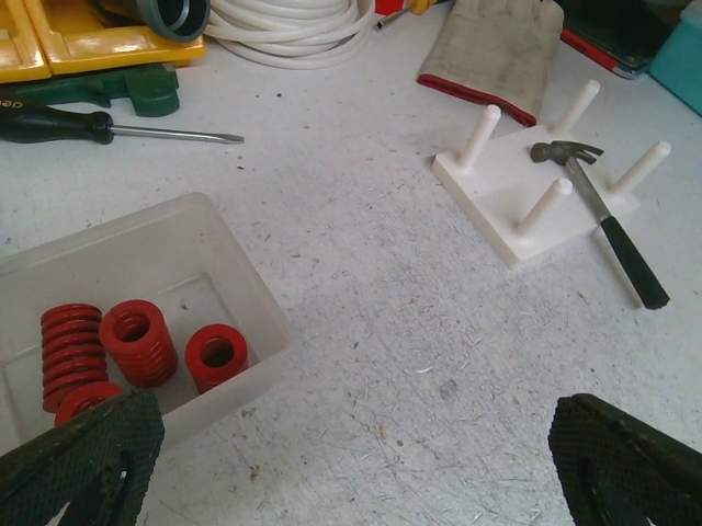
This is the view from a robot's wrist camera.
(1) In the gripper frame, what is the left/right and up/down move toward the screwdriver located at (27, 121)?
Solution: left 9 inches and up 1 inch
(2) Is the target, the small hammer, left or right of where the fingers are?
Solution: right
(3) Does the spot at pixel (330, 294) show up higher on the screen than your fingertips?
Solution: yes
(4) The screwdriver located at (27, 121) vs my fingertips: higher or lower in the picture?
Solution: higher
